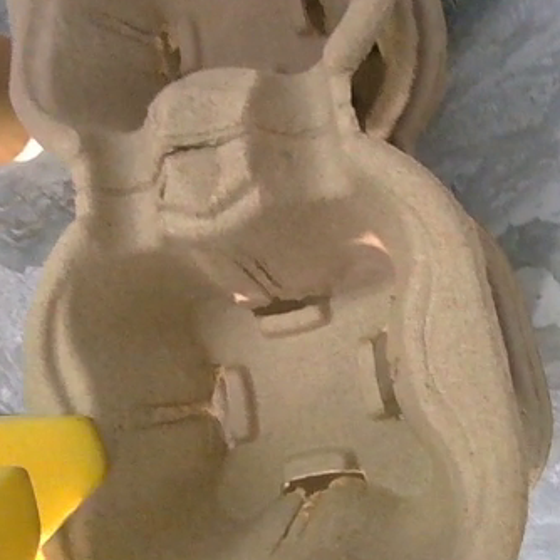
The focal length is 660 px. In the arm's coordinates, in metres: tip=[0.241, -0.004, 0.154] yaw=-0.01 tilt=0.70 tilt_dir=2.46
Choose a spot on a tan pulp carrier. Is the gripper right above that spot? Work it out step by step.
Tan pulp carrier: pixel (272, 264)
Spot straight below the gripper: (420, 427)
Gap right in the picture ≈ -0.043 m
Gap up in the picture ≈ 0.030 m
Picture right, in the arm's axes = (cos(yaw), sin(yaw)) = (cos(-0.01), sin(-0.01)) = (1.000, -0.010)
Picture up, in the arm's axes = (-sin(yaw), cos(yaw)) = (0.010, 1.000)
Move = gap right × picture right + gap up × picture up = -0.043 × (1.000, -0.010) + 0.030 × (0.010, 1.000) = (-0.043, 0.030) m
New position = tip + move = (0.241, -0.004) + (-0.043, 0.030) = (0.198, 0.026) m
Length of the move = √((-0.043)² + 0.030²) = 0.052 m
Lined up (within 0.02 m)? 0.052 ≥ 0.02, so no
